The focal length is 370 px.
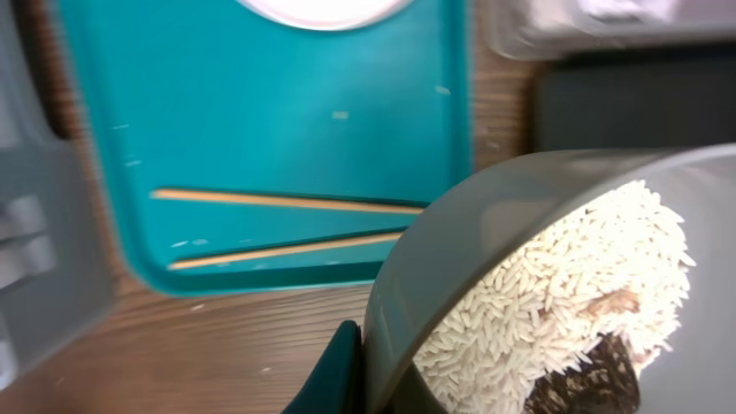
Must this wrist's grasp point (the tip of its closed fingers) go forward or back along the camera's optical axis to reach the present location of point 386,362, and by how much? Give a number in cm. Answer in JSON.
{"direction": "back", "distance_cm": 2.6}

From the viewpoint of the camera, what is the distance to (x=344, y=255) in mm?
335

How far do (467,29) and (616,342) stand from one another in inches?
9.28

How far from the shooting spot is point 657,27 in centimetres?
26.6

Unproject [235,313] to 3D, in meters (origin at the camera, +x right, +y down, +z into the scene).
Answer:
(-0.123, 0.102, 0.353)

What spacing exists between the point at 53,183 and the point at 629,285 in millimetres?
379

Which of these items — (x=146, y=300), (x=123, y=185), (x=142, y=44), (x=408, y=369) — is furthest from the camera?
(x=146, y=300)

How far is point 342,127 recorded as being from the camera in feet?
1.000

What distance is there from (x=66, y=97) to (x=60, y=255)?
130 millimetres

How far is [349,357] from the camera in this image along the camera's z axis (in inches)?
2.89

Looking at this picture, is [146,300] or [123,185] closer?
[123,185]

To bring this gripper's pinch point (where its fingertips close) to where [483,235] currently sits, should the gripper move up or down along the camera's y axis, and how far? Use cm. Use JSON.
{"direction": "up", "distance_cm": 2.9}

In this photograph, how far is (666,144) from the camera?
30.4cm

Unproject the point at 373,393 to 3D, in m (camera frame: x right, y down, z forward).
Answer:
(0.002, 0.034, 0.066)

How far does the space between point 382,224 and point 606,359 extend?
20.6cm

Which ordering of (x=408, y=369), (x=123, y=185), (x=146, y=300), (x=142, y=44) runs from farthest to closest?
1. (x=146, y=300)
2. (x=123, y=185)
3. (x=142, y=44)
4. (x=408, y=369)

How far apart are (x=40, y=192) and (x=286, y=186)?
184 mm

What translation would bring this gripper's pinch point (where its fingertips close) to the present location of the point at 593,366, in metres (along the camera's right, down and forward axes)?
(0.086, 0.025, 0.044)

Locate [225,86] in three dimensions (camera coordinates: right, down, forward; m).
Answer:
(-0.111, -0.095, 0.297)

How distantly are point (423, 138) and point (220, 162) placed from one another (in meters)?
0.171

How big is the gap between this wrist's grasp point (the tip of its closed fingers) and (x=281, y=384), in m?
0.326

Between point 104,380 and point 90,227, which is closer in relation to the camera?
point 90,227

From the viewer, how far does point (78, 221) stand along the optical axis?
313mm

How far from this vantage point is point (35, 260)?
276mm

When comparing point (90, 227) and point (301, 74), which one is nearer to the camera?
point (301, 74)

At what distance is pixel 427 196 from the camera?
12.55 inches

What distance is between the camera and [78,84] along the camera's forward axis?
0.291 meters
